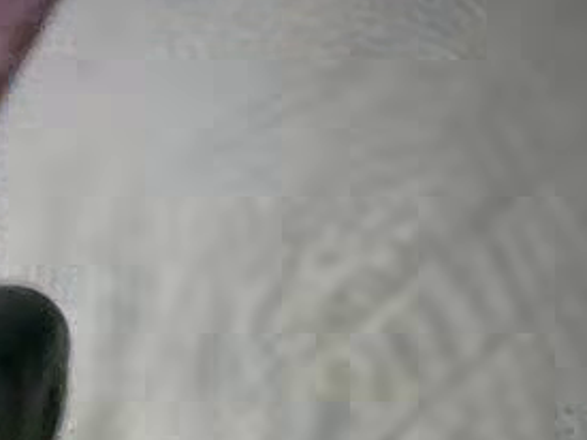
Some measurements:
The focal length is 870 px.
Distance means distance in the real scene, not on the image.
A straight line from pixel <400, 317> to pixel <7, 67> would be 60.3 cm long.
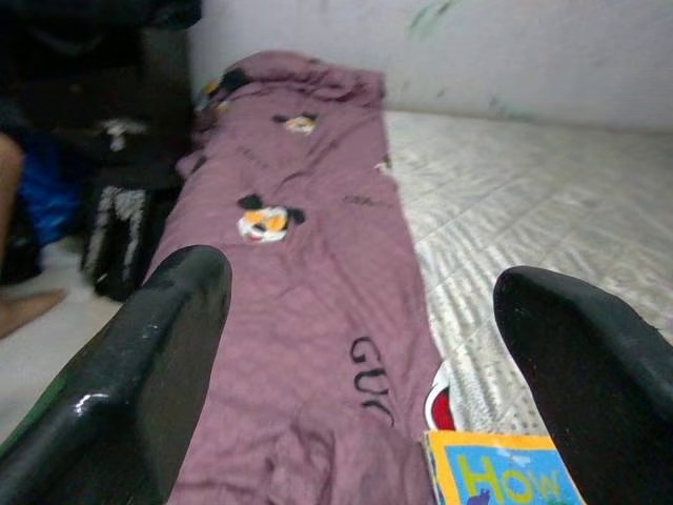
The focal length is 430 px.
A straight line from pixel <393, 367> to pixel <409, 480> would be 13.6 cm long.
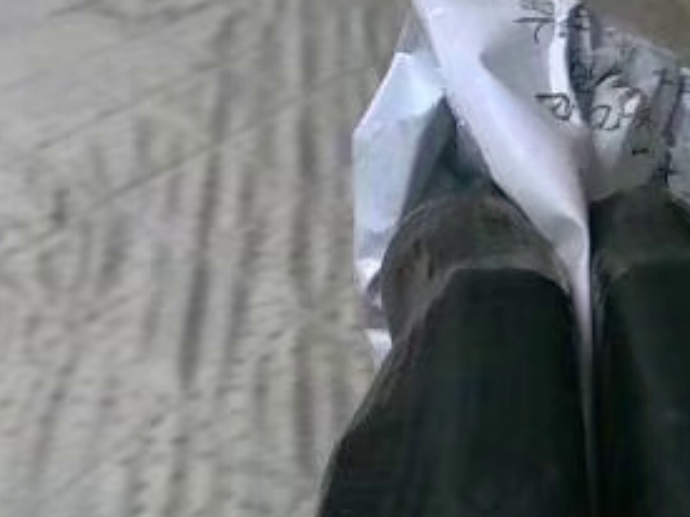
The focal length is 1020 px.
A straight line from pixel <666, 23> to pixel <13, 21> would be 59.4 cm long.
